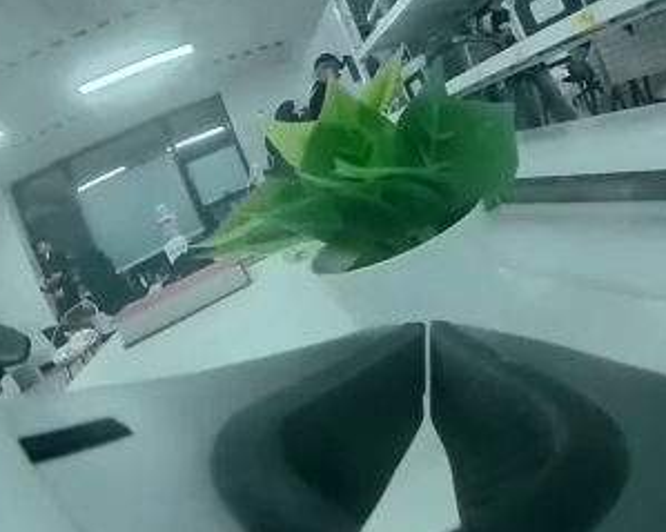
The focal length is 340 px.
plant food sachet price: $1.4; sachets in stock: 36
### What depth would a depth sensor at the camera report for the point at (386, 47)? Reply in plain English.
About 157.6 centimetres.

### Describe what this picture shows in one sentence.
A leafy green plant in a white pot sits on a white surface in front of dark gripper fingers, with a tilted view of a room with people, windows and ceiling lights behind it.

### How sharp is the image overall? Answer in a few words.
Somewhat soft and blurry.

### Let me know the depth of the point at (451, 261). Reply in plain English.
Estimated at 14.9 centimetres.

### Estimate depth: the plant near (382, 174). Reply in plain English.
13.7 centimetres.

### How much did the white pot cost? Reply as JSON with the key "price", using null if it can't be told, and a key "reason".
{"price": null, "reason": "The photo doesn't show what the pot cost."}

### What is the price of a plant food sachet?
A plant food sachet costs $1.4.

